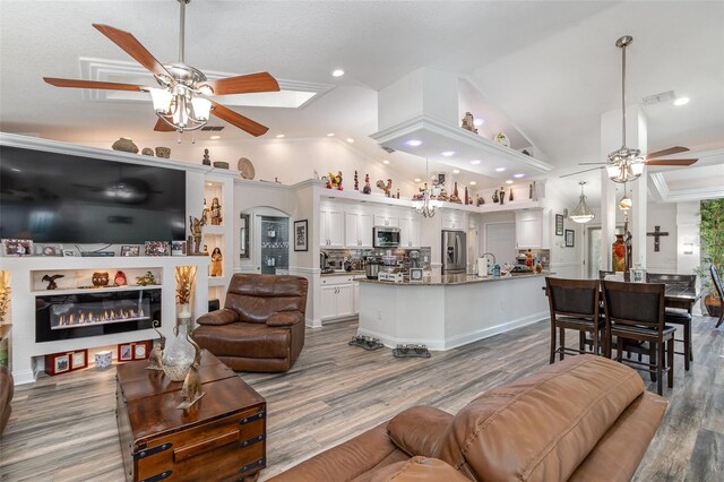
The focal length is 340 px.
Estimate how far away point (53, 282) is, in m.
3.87
